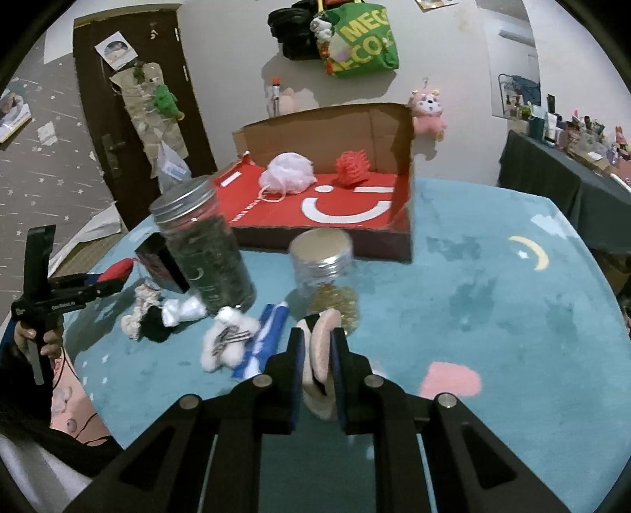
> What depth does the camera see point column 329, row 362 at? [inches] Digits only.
4.5
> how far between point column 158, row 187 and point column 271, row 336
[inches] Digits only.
56.0
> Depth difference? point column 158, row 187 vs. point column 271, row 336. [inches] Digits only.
37.6
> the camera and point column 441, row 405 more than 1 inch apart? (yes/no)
yes
